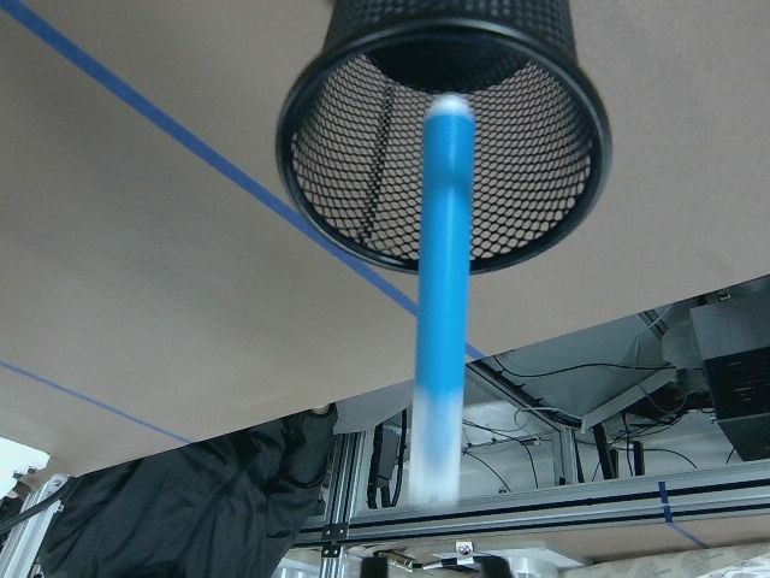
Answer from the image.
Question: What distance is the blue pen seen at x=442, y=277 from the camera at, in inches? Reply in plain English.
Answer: Looking through the camera, the blue pen seen at x=442, y=277 is about 5.3 inches away.

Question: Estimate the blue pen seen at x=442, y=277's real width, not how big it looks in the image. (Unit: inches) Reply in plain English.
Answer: The breadth of the blue pen seen at x=442, y=277 is about 0.5 inches.

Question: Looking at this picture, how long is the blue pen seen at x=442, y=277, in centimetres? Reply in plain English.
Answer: Measured end to end, the blue pen seen at x=442, y=277 is approximately 10.2 centimetres.

